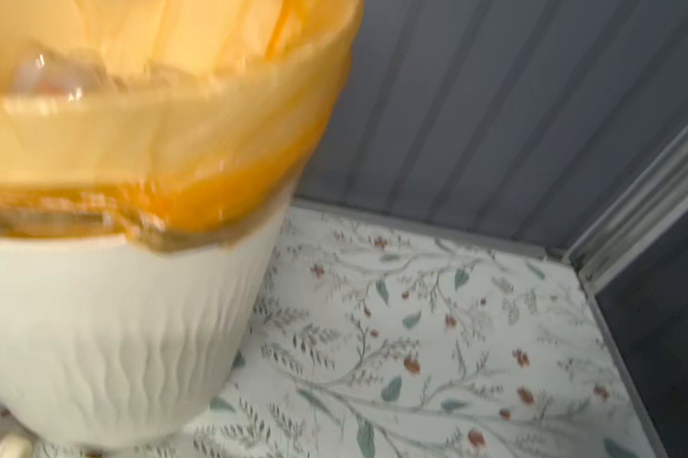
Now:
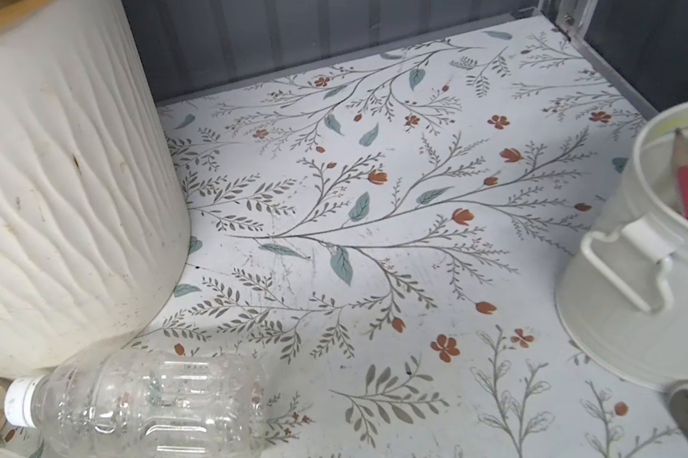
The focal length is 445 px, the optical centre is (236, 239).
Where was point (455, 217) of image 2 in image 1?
[470, 436]
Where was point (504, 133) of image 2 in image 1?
[523, 371]
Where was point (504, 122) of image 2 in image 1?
[525, 360]
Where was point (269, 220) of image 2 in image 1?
[309, 365]
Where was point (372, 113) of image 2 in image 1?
[418, 297]
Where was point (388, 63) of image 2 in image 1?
[440, 251]
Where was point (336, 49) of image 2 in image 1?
[396, 211]
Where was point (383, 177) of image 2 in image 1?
[417, 368]
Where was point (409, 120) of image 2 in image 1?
[448, 319]
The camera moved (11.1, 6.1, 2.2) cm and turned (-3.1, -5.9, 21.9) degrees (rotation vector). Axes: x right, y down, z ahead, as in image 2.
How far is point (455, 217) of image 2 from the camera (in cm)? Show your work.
Same point in image 1: (470, 436)
Lens distortion: small, but non-square pixels can throw off triangulation
Estimated depth ≈ 33.9 cm
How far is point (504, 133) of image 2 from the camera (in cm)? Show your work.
Same point in image 1: (523, 371)
Lens distortion: small, but non-square pixels can throw off triangulation
Estimated depth ≈ 37.7 cm
